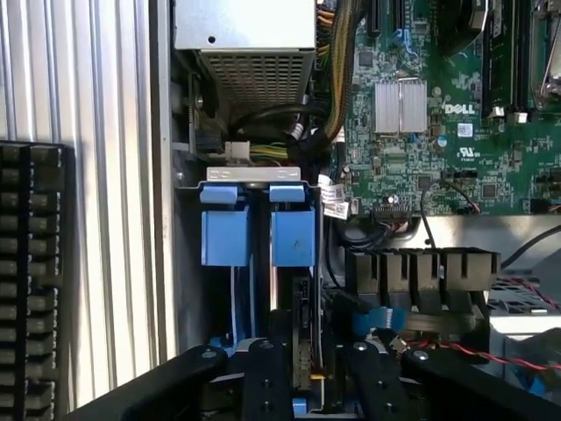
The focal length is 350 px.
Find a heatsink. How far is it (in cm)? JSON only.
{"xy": [398, 100], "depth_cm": 29.0}
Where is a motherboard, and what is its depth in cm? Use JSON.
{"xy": [427, 120], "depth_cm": 29.9}
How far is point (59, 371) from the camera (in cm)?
30.2
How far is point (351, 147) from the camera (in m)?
0.30
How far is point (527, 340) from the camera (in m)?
0.21
